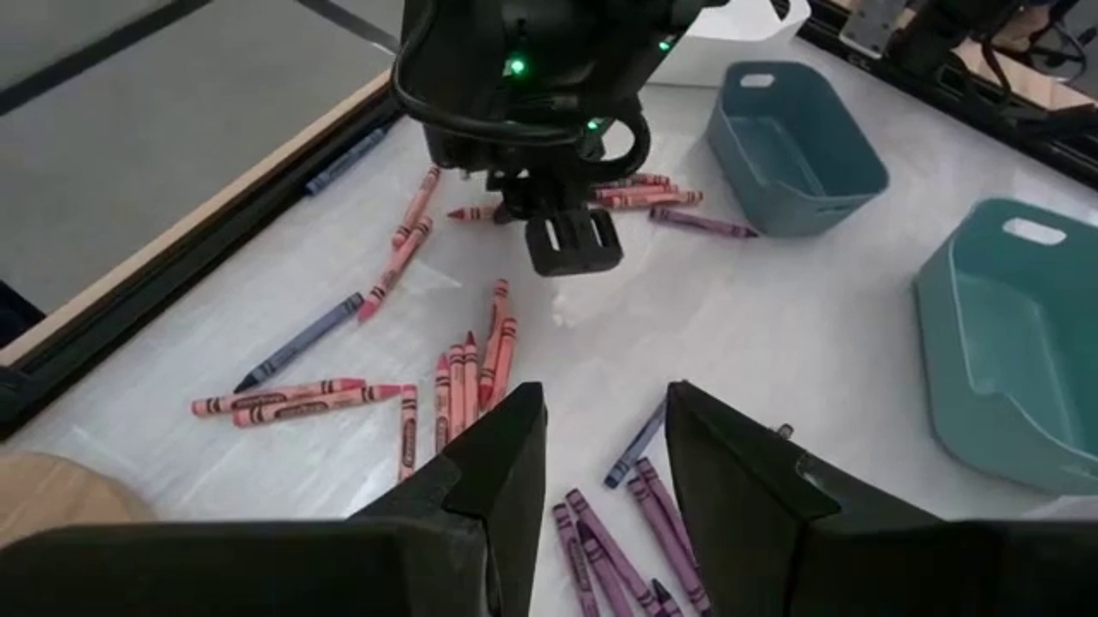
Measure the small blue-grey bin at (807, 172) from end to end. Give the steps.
Physical size: about 16.6 cm
Endpoints: (731, 65), (836, 222)
Size in pixels = sqrt((836 - 731)^2 + (222 - 65)^2) = 189 px
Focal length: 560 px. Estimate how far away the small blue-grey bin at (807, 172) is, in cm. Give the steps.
Depth = focal length * physical size / size in pixels = 560 * 16.6 / 189 = 49.2 cm
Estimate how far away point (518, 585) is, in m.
0.080
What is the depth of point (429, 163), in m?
0.433
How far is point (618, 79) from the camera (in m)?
0.273
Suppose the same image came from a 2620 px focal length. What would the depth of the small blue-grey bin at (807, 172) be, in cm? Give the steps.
Depth = focal length * physical size / size in pixels = 2620 * 16.6 / 189 = 230.1 cm
